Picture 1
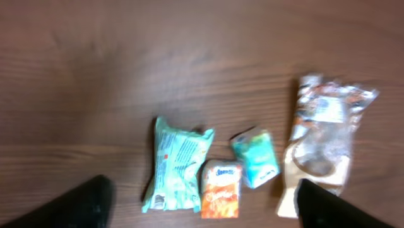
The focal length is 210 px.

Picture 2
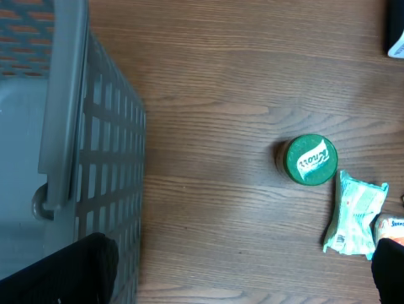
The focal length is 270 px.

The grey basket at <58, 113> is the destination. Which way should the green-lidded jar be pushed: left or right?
left
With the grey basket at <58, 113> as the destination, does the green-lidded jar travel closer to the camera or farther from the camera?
closer
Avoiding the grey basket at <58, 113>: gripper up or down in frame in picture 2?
down
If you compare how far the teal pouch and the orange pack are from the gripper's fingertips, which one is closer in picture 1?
teal pouch
